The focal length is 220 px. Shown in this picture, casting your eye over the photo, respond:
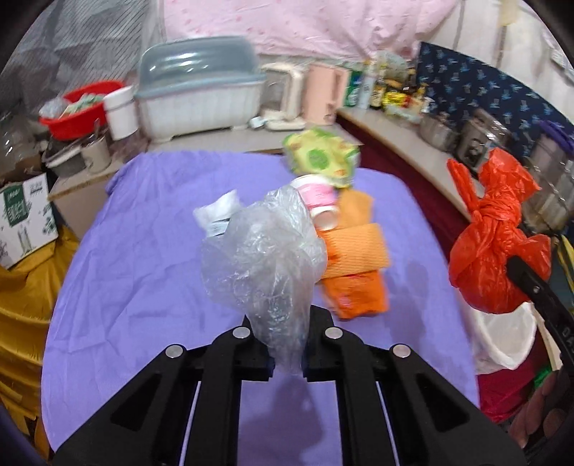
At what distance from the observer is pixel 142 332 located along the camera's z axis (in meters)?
0.20

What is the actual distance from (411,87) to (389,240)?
3.346 ft

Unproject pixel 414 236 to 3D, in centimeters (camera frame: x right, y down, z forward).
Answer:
(25.5, 0.7, 39.4)

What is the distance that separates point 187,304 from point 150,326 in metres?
0.06

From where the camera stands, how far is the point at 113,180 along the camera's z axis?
0.44 metres

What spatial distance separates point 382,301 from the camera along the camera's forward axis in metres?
0.26

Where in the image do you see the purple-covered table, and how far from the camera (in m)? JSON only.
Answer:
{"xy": [144, 251], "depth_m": 0.278}

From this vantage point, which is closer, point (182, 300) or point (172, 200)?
point (182, 300)

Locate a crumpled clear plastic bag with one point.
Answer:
[262, 258]

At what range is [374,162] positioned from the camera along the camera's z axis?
31.30 inches

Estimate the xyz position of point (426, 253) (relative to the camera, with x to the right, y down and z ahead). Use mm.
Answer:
(270, 41, 367)

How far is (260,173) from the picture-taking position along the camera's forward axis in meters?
0.44

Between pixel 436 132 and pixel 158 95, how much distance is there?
3.180 feet

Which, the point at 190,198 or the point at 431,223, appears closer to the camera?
the point at 190,198

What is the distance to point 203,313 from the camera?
9.44 inches

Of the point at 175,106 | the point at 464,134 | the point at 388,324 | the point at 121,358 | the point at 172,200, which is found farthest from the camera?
the point at 464,134

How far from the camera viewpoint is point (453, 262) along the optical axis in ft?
0.49

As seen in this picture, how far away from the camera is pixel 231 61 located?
49.9 centimetres

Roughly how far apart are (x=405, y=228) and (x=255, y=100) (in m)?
0.56
